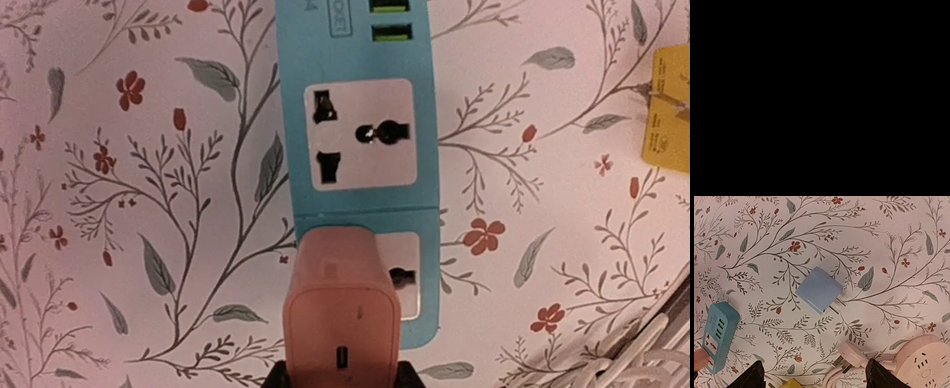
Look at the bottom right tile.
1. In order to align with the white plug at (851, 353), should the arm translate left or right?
Right.
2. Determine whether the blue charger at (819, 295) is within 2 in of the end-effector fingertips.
No.
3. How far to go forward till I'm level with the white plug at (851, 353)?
About 5.0 cm.
